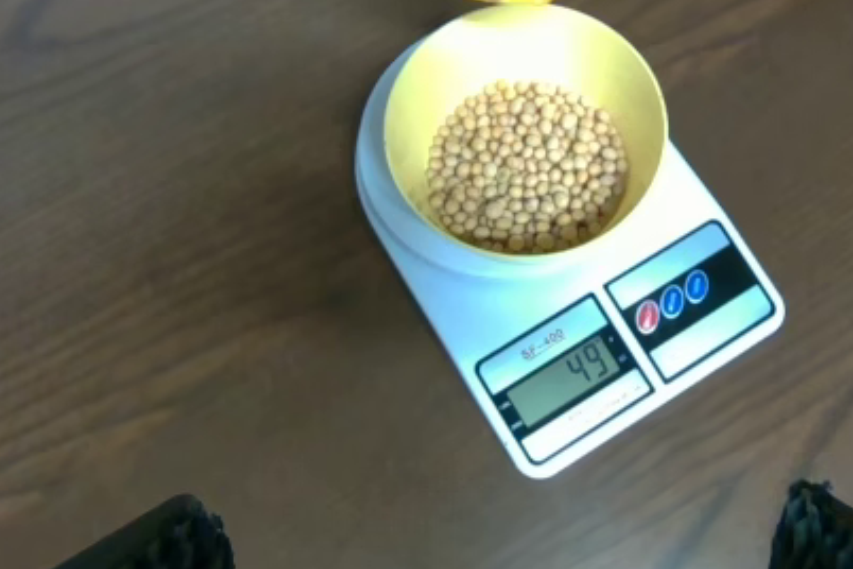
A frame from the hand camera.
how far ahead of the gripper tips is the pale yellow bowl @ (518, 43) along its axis 10.5 inches.
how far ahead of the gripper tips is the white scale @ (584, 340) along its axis 8.4 inches.
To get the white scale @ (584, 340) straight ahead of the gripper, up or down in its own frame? Down.
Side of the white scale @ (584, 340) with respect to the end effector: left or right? Right.
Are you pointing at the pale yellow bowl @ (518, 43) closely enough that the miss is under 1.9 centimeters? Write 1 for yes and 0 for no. 0
